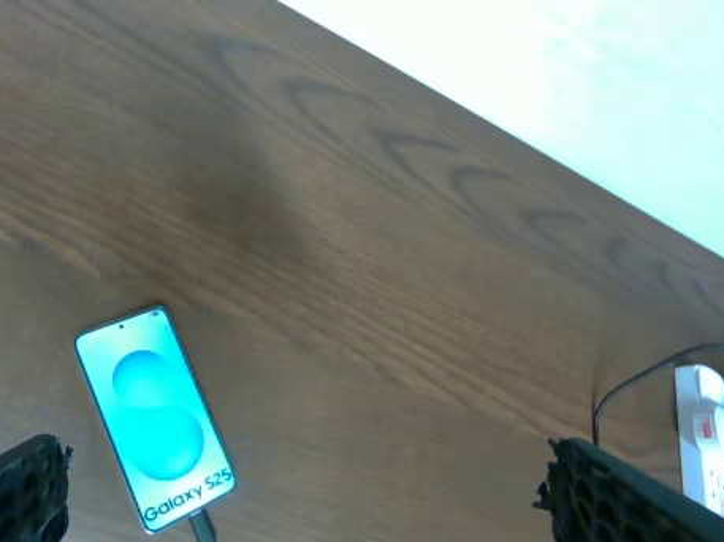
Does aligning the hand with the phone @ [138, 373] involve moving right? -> no
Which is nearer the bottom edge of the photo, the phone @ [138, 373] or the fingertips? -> The fingertips are closer to the bottom edge than the phone @ [138, 373].
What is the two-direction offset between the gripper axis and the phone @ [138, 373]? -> Shift 12.0 centimeters to the left and 14.5 centimeters down.
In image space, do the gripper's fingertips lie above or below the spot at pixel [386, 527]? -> In the photo, the gripper's fingertips are above the spot at pixel [386, 527].
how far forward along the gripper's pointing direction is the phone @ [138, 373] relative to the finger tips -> Looks like 23.1 centimeters.
